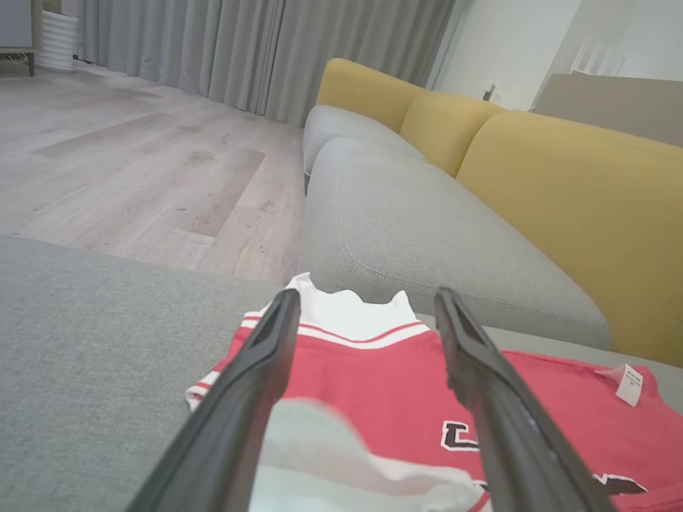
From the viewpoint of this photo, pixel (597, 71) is one hundred fifty-one centimetres away.
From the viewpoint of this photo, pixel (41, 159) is one hundred twenty-five centimetres away.
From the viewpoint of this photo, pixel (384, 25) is three hundred eleven centimetres away.
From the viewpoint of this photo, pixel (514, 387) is seven centimetres away.
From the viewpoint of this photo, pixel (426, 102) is two hundred nineteen centimetres away.
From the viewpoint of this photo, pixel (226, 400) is seven centimetres away.
